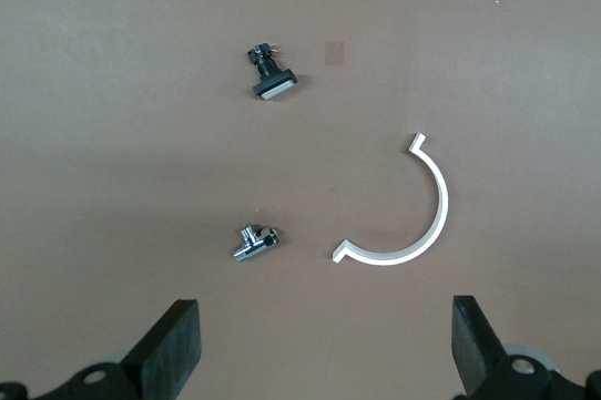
the white curved strip L/R of the jaws - right
the white curved strip along-axis offset from fingertips - 37.6 centimeters
